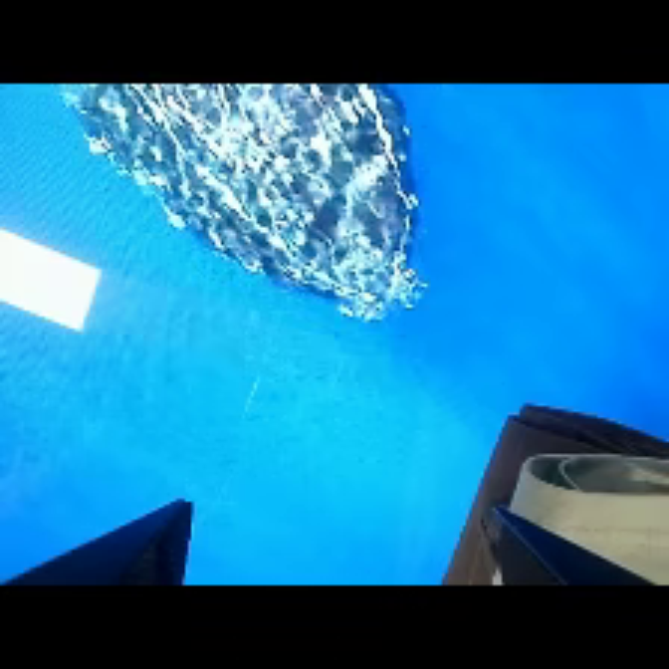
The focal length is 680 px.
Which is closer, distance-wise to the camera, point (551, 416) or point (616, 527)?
point (616, 527)

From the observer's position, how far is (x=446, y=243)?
0.34 metres

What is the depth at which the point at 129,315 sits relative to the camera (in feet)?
1.10

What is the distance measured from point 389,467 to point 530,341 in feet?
0.32

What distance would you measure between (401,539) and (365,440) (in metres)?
0.06

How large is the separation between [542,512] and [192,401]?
0.576 feet

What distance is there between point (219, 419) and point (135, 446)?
45 mm

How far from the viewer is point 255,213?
325mm

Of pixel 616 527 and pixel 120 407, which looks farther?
pixel 120 407

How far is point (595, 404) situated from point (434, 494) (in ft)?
0.32

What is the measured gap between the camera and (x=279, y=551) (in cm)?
37.0

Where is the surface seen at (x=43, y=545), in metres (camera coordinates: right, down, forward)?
(-0.130, 0.090, 0.359)

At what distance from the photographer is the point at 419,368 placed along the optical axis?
0.35m

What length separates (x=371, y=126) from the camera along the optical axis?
12.55 inches

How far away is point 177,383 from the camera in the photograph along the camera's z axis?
34.5 cm

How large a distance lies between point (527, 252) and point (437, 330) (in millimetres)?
58

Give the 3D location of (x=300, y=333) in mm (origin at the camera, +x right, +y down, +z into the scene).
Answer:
(4, -20, 343)

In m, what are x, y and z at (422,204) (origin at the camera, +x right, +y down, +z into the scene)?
(0.063, -0.081, 0.330)

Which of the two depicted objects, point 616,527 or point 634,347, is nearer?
point 616,527

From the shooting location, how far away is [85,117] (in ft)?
1.02

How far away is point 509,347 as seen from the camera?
0.35 metres
